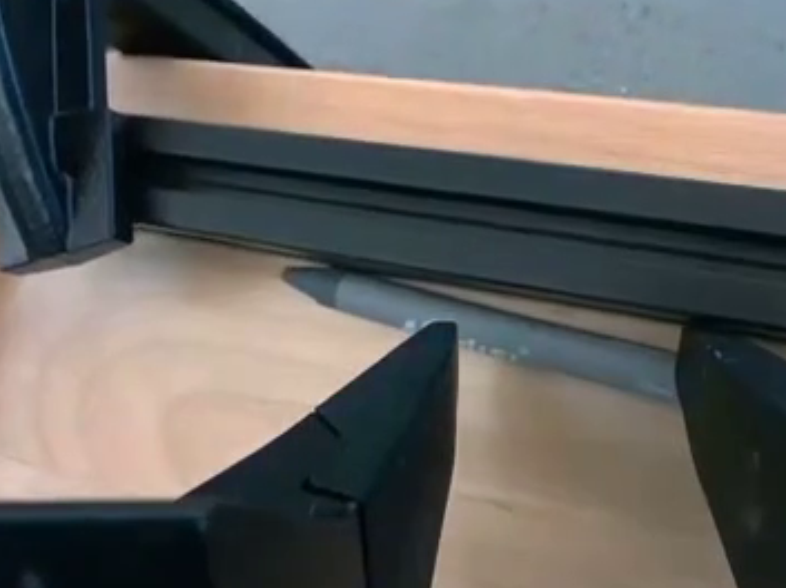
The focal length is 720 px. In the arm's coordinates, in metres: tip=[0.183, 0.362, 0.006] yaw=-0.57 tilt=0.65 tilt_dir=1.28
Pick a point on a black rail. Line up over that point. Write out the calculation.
Black rail: at (673, 241)
Spot straight below the gripper: (576, 369)
Error right in the picture ≈ 0.018 m
Error up in the picture ≈ 0.017 m
Picture right, in the arm's axes = (cos(yaw), sin(yaw)) = (cos(-0.57), sin(-0.57)) = (0.842, -0.540)
Picture up, in the arm's axes = (-sin(yaw), cos(yaw)) = (0.540, 0.842)
Move = error right × picture right + error up × picture up = 0.018 × (0.842, -0.540) + 0.017 × (0.540, 0.842) = (0.024, 0.005) m
Target = tip + move = (0.183, 0.362) + (0.024, 0.005) = (0.207, 0.367) m
Length of the move = √(0.024² + 0.005²) = 0.025 m
Lined up before moving (within 0.02 m)? 0.025 ≥ 0.02, so no
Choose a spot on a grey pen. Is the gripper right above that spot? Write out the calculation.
Grey pen: at (517, 341)
Spot straight below the gripper: (576, 369)
Error right in the picture ≈ -0.009 m
Error up in the picture ≈ 0.005 m
Picture right, in the arm's axes = (cos(yaw), sin(yaw)) = (cos(-0.57), sin(-0.57)) = (0.842, -0.540)
Picture up, in the arm's axes = (-sin(yaw), cos(yaw)) = (0.540, 0.842)
Move = error right × picture right + error up × picture up = -0.009 × (0.842, -0.540) + 0.005 × (0.540, 0.842) = (-0.005, 0.009) m
Target = tip + move = (0.183, 0.362) + (-0.005, 0.009) = (0.178, 0.371) m
Length of the move = √((-0.005)² + 0.009²) = 0.010 m
Lined up (within 0.02 m)? 0.010 < 0.02, so yes
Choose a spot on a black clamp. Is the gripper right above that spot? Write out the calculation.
Black clamp: at (38, 61)
Spot straight below the gripper: (576, 369)
Error right in the picture ≈ -0.088 m
Error up in the picture ≈ 0.053 m
Picture right, in the arm's axes = (cos(yaw), sin(yaw)) = (cos(-0.57), sin(-0.57)) = (0.842, -0.540)
Picture up, in the arm's axes = (-sin(yaw), cos(yaw)) = (0.540, 0.842)
Move = error right × picture right + error up × picture up = -0.088 × (0.842, -0.540) + 0.053 × (0.540, 0.842) = (-0.045, 0.092) m
Target = tip + move = (0.183, 0.362) + (-0.045, 0.092) = (0.138, 0.454) m
Length of the move = √((-0.045)² + 0.092²) = 0.102 m
Lined up (within 0.02 m)? 0.102 ≥ 0.02, so no
